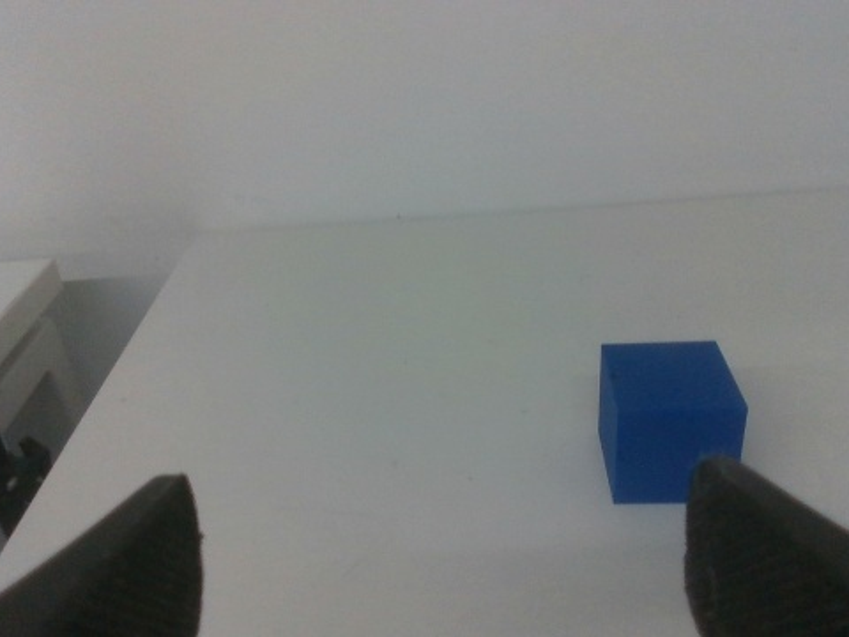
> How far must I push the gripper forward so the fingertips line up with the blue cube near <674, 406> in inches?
About 6.9 inches.
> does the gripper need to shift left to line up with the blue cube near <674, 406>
No.
